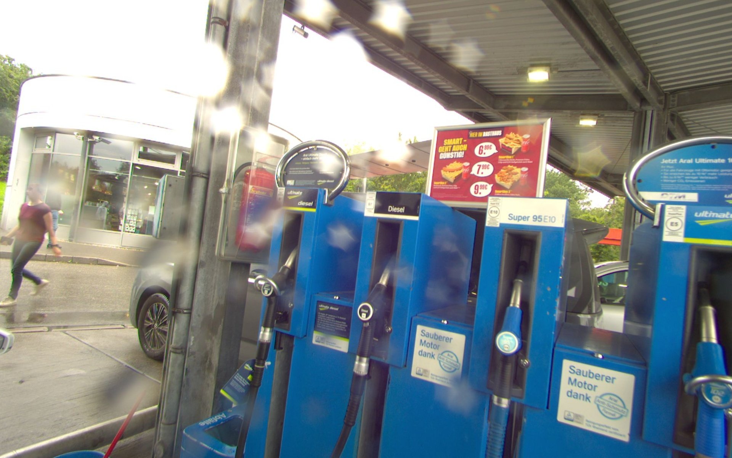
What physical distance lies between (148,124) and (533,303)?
14185 mm

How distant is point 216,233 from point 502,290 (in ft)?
5.48

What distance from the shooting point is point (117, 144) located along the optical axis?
1408 cm

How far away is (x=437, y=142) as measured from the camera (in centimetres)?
148

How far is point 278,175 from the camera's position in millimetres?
1625

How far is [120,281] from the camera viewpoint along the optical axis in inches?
309

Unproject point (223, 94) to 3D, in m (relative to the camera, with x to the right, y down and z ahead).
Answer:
(-0.77, -0.74, 2.00)

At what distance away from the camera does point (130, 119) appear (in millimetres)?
12688

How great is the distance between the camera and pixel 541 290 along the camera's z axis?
2094 mm

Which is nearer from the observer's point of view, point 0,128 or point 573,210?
point 573,210

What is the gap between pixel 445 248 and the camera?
131cm

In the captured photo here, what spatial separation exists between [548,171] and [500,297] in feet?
4.48

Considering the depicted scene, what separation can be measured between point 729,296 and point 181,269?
286 inches

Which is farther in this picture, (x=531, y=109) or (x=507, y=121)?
(x=531, y=109)

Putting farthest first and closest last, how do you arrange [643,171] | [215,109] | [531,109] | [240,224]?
1. [643,171]
2. [215,109]
3. [240,224]
4. [531,109]

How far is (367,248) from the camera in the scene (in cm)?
163

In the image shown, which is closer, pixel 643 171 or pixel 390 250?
pixel 390 250

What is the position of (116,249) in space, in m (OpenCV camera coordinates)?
(-8.15, 0.32, 12.23)

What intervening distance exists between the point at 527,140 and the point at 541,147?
54 mm

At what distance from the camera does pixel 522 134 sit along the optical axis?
3.89 ft

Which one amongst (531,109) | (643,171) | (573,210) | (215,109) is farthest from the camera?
(643,171)

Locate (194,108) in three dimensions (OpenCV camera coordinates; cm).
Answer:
(-99, -72, 215)

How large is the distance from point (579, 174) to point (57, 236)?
1573 centimetres
